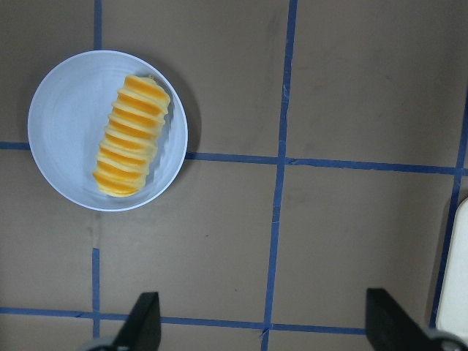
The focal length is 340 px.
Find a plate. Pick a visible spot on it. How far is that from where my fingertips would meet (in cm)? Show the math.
Where the fingertips would meet: at (260, 297), depth: about 16.0 cm
Plate: at (70, 107), depth: about 44.3 cm
Ahead = object depth - fingertip depth = 44.3 - 16.0 = 28.3 cm
Right of the fingertips: about -22.7 cm
Down from the fingertips: about -14.6 cm
Straight-line distance = sqrt(ahead^2 + right^2 + down^2) = sqrt(28.3^2 + (-22.7)^2 + (-14.6)^2) = 39.1 cm
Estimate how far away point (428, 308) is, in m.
0.483
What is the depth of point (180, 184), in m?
0.461
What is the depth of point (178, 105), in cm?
43.0
